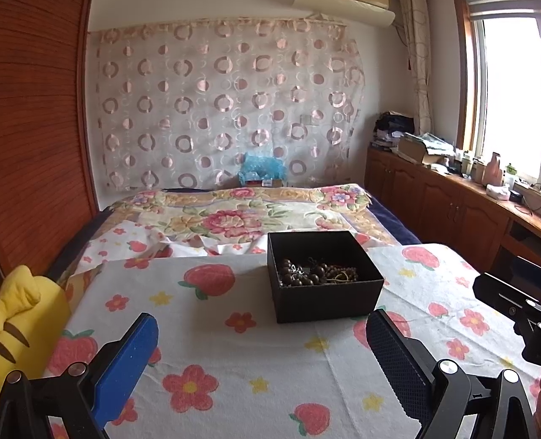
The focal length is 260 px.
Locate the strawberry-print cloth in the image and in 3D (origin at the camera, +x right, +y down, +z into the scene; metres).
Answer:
(246,397), at (-0.021, 0.164, 0.200)

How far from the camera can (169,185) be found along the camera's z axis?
82.35 inches

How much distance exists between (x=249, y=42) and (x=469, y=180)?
1899 mm

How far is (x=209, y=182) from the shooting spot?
84.76 inches

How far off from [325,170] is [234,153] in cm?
80.7

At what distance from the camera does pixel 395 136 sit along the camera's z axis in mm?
1958

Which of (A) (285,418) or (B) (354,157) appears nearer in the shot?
(A) (285,418)

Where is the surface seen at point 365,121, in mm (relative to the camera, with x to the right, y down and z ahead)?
(863, -906, 2136)

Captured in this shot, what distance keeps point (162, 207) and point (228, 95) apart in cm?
114.4

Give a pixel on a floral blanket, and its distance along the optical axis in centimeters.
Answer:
(238, 215), 125.4 centimeters

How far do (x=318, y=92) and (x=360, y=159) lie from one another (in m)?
0.728

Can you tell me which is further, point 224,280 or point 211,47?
point 211,47

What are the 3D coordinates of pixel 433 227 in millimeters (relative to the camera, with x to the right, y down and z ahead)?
(1085, 34, 1489)

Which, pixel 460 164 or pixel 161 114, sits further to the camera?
pixel 161 114

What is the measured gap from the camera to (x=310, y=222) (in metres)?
1.199

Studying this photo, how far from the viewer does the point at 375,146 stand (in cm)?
218.5

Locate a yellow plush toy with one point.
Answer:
(10,333)

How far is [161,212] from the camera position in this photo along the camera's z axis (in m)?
1.228

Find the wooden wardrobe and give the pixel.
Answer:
[22,123]

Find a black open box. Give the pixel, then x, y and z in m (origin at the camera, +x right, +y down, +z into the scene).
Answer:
[324, 277], at (0.071, 0.075, 0.330)

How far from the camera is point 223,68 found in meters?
1.790

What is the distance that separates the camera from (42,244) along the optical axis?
0.681 meters
